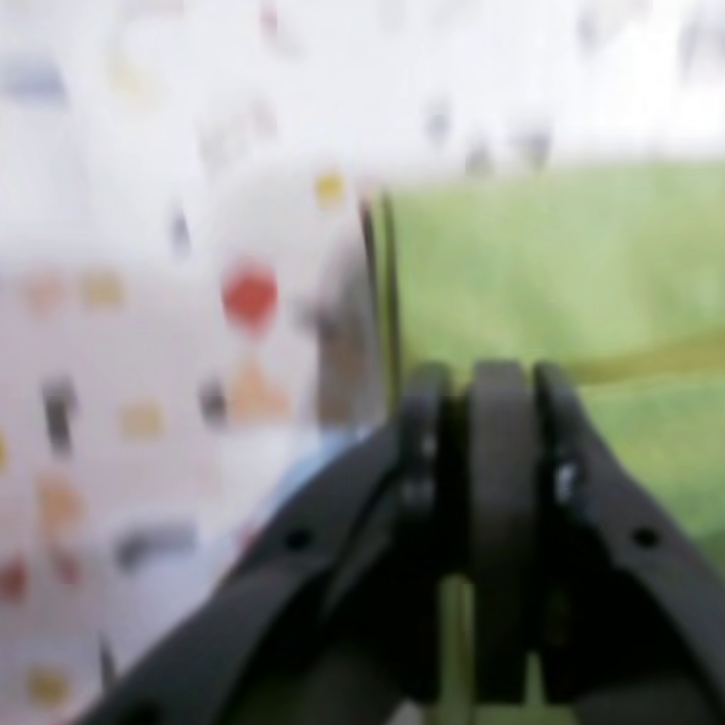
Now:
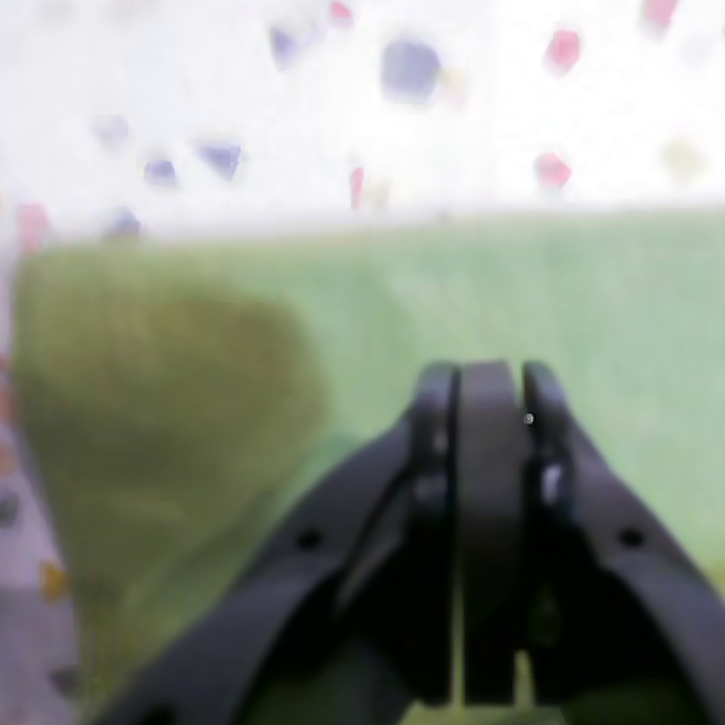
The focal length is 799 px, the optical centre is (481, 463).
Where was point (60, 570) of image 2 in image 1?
hidden
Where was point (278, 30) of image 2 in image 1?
[585, 18]
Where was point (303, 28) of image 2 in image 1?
[606, 17]
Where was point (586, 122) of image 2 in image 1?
out of view
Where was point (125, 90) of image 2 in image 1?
[452, 79]
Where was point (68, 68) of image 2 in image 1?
[403, 61]
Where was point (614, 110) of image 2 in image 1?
out of view
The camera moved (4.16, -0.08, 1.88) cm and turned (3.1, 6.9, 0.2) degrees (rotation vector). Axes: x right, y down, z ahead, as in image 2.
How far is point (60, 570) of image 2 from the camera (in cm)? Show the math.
In image 1: hidden, so can't triangulate
Estimated depth ≈ 15.9 cm
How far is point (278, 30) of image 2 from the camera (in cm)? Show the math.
In image 1: (585, 18)
Lens distortion: small
Without the rotation = (585, 18) rotated by (-3.1, -6.9, -0.2) degrees = (485, 76)
Parallax in x = 485 − 278 = 207 px
Pixels from centre = 485 − 481 = 4 px
Depth = (focal length × move right − pixels from centre × move ahead) / parallax = (799 × 4.16 − 4 × 1.88) / 207 = (3323.84 − 7.52) / 207 = 3316.32 / 207 = 16.0 cm
